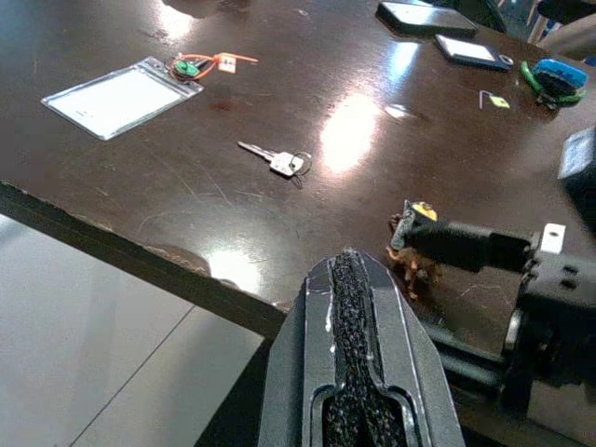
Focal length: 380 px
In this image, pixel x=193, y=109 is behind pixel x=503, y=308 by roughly 61 millimeters.
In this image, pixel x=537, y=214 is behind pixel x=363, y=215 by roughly 53 millimeters.
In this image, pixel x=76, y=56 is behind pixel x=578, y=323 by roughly 173 millimeters.
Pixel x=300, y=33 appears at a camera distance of 466 millimeters.
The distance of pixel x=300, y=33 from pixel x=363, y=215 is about 303 millimeters.
